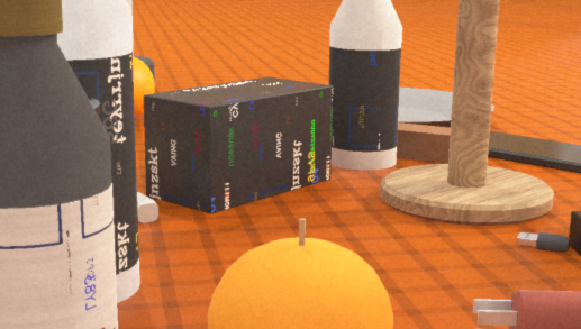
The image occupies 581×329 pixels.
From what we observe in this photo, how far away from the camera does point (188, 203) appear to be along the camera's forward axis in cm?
63.2

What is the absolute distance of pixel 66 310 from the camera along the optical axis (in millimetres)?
303

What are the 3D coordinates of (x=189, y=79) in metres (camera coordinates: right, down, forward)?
(-0.133, -0.112, 1.223)

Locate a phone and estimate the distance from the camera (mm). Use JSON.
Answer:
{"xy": [562, 155], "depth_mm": 773}

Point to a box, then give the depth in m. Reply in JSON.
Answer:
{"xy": [236, 142], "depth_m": 0.626}

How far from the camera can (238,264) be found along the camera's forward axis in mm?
348

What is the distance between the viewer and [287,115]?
2.173ft

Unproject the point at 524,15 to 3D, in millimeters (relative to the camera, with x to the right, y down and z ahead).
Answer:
(619, -396, 2453)

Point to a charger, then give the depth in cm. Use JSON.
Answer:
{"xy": [547, 323], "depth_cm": 39.5}

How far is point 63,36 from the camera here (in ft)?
1.387

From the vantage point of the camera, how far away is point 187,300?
47.0 cm

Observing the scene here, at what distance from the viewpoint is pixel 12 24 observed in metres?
0.290

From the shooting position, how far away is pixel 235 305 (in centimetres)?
33.3
